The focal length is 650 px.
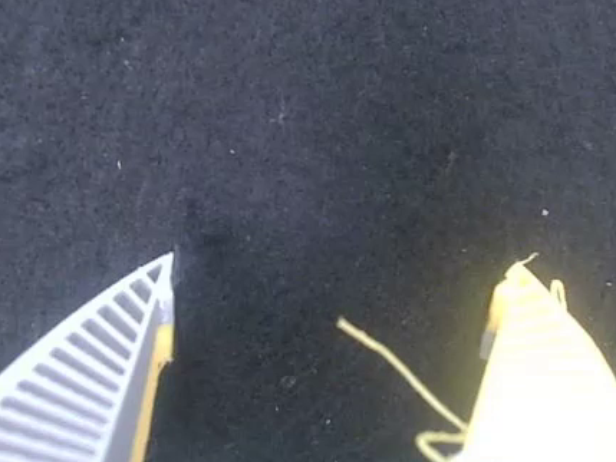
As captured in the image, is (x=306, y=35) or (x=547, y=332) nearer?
(x=547, y=332)

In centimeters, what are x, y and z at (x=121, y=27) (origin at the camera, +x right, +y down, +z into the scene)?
(-4.5, -4.9, 15.3)

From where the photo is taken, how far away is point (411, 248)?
0.173 meters

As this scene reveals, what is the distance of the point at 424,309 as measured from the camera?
172 millimetres

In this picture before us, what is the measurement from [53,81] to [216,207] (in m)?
0.048

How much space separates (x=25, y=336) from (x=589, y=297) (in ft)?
0.483

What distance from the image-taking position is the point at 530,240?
0.607ft

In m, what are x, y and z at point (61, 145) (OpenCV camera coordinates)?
(-0.057, -0.019, 0.145)

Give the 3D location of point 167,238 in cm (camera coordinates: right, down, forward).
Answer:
(-3.3, 0.2, 15.1)

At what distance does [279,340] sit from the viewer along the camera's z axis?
15.8 centimetres

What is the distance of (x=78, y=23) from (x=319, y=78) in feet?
0.202

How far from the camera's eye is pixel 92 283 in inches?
5.67

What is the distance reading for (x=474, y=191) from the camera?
18.1cm

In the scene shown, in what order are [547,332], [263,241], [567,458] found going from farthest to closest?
[263,241] → [547,332] → [567,458]

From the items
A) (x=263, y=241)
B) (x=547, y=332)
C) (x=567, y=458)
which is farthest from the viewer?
(x=263, y=241)

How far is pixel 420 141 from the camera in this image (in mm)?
177

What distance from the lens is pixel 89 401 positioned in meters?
0.092

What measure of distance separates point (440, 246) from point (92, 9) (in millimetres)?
106

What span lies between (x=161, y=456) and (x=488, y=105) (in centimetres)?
12.5

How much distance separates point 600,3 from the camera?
203mm

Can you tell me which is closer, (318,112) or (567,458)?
(567,458)

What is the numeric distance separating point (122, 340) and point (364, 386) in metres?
0.077

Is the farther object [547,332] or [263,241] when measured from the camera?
[263,241]
